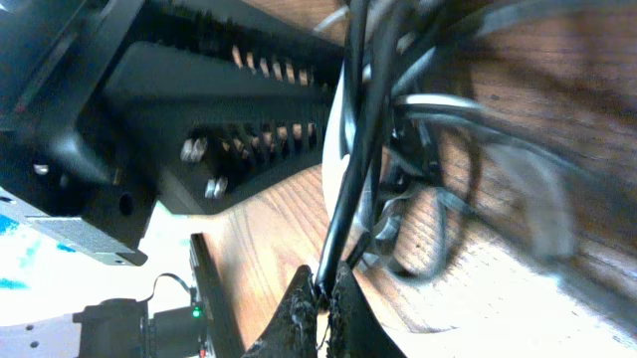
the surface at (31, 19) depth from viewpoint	3.3 in
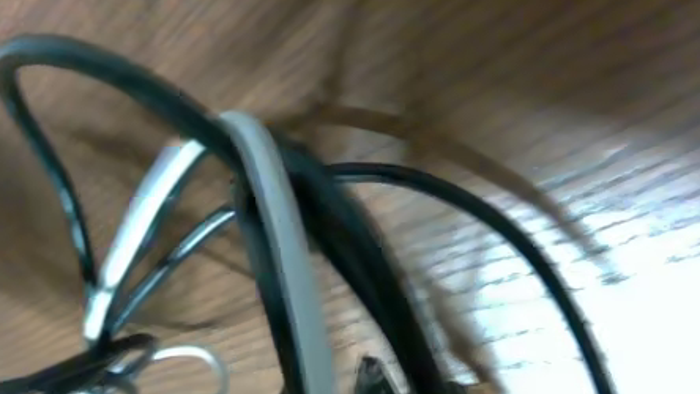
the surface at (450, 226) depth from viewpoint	5.1 in
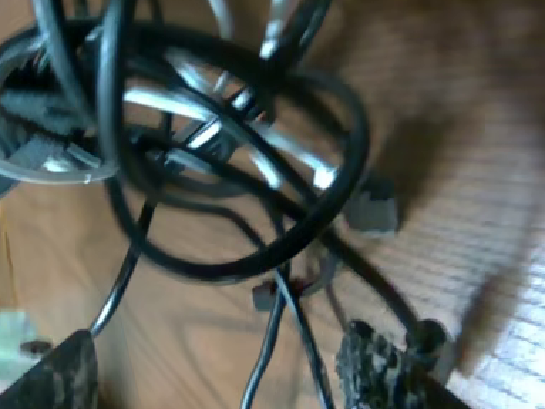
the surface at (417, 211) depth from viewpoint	5.9 in
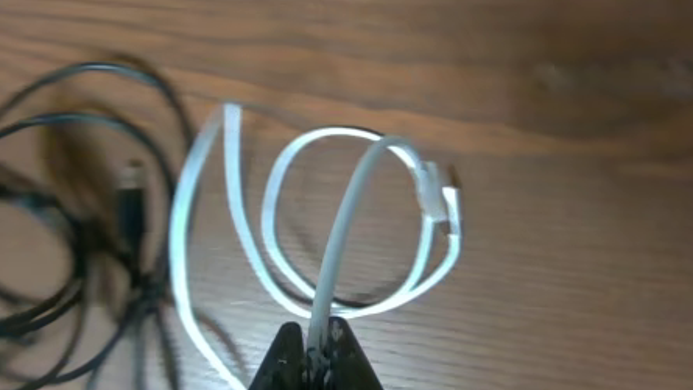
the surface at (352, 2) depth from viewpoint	10.6 in
